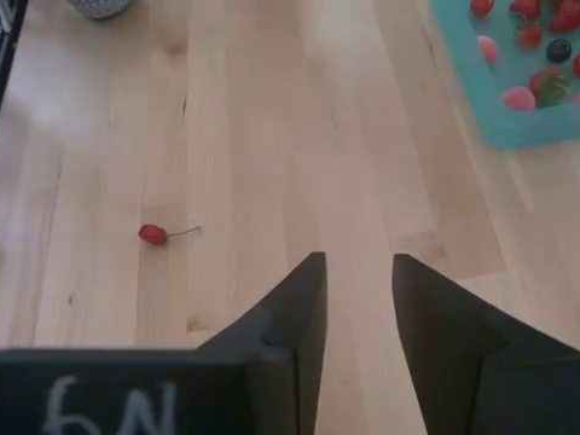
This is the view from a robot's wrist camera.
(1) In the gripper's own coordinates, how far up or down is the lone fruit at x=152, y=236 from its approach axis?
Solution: 0.087 m down
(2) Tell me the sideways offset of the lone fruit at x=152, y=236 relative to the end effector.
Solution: 0.162 m to the left
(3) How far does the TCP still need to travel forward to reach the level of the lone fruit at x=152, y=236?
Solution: 0.233 m
